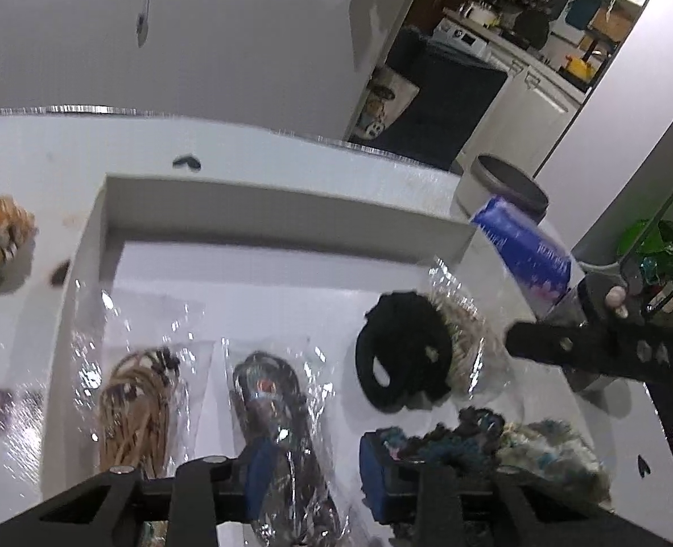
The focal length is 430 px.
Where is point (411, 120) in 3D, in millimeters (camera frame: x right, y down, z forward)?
(225, -468, 1216)

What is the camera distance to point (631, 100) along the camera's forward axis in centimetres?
131.2

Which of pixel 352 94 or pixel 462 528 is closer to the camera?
pixel 462 528

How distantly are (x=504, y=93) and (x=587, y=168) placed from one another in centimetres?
77.4

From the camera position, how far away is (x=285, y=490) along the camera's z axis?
0.648ft

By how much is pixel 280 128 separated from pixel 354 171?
2.358 ft

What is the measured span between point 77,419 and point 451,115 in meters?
1.30

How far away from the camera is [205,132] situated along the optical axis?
0.43 meters

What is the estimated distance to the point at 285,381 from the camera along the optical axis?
0.24 m

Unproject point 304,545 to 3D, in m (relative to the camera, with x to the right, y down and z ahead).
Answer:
(-0.015, 0.135, 0.181)

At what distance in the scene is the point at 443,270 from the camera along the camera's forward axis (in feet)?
1.31

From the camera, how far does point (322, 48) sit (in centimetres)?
97.1

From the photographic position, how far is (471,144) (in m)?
2.35

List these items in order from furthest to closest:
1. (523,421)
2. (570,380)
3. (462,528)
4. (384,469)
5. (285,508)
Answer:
(570,380), (523,421), (285,508), (384,469), (462,528)

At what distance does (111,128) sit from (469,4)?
9.373ft

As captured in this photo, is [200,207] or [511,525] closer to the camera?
[511,525]

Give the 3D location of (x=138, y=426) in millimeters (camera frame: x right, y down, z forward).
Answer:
(-98, 73, 184)

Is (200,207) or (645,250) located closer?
(200,207)

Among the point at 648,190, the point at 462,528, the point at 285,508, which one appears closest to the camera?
the point at 462,528

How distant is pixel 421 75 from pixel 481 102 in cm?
23.7

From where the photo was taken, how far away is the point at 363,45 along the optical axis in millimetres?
984

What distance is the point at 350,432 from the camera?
24.4 cm

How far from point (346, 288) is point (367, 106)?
98.4cm
